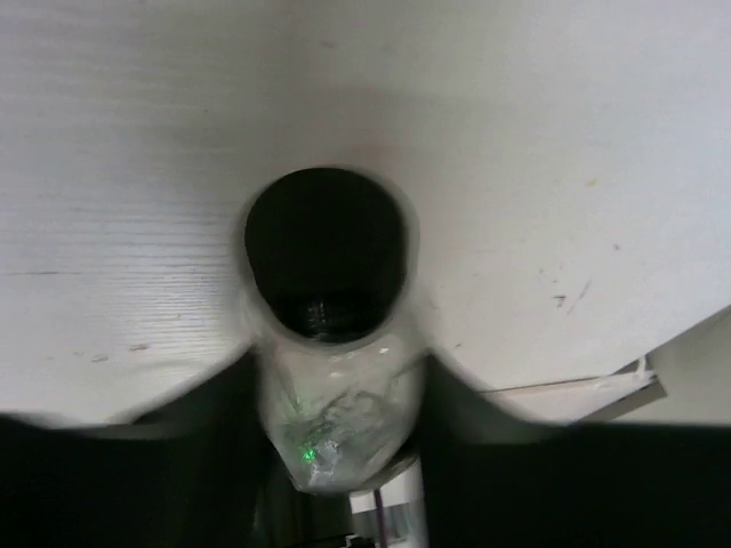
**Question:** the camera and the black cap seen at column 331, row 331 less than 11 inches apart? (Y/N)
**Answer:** Y

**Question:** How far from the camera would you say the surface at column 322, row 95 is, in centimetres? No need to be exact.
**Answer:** Close to 10 centimetres.

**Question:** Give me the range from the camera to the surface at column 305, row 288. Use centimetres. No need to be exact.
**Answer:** Approximately 12 centimetres.

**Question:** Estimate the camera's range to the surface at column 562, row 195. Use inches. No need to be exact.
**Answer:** It's roughly 6 inches from the lens.

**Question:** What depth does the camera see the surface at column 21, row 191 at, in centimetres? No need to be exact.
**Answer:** 10 centimetres, roughly.

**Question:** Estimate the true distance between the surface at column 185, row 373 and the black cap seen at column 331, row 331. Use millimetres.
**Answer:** Roughly 110 millimetres in a straight line.

